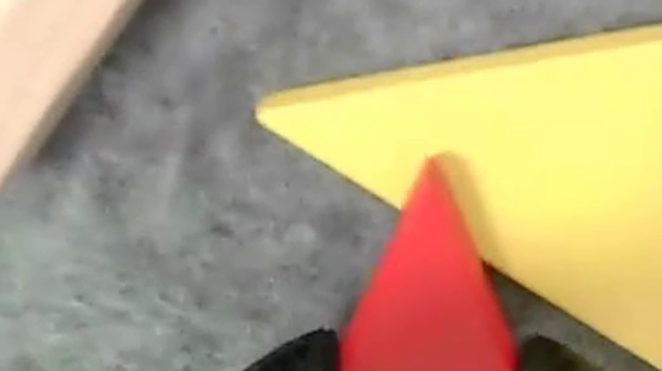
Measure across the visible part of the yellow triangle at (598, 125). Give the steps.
Real span: about 4.2 cm
Edges: (507, 273), (661, 25)
Apparent span = sqrt((661 - 507)^2 + (273 - 25)^2) = 292 px
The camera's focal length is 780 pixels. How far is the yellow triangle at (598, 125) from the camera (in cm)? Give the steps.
Depth = focal length * real span / apparent span = 780 * 4.2 / 292 = 11.2 cm
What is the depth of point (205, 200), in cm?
11.9
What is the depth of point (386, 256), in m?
0.113
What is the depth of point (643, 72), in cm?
10.7
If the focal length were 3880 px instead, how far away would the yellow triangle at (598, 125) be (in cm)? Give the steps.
Depth = focal length * real span / apparent span = 3880 * 4.2 / 292 = 55.8 cm
